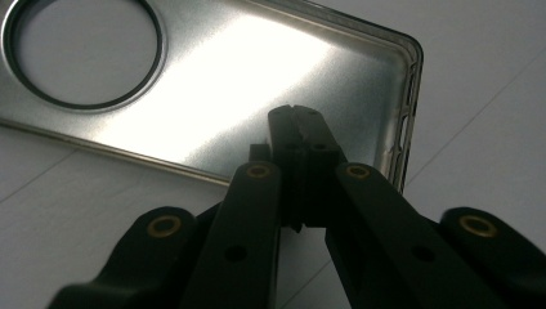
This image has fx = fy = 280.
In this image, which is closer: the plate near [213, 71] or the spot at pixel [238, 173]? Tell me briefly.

Going with the spot at pixel [238, 173].

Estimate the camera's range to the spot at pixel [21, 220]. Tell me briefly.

96 mm from the camera.

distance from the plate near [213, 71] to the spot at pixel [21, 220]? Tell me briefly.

roughly 86 mm

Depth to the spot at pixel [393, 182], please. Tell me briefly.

About 115 mm from the camera.

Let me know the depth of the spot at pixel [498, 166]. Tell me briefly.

I'd estimate 124 mm.

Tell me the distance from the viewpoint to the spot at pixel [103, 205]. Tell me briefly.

Maybe 100 mm.

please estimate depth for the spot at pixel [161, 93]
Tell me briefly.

Depth: 108 mm.

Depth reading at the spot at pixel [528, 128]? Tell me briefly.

Maybe 128 mm.

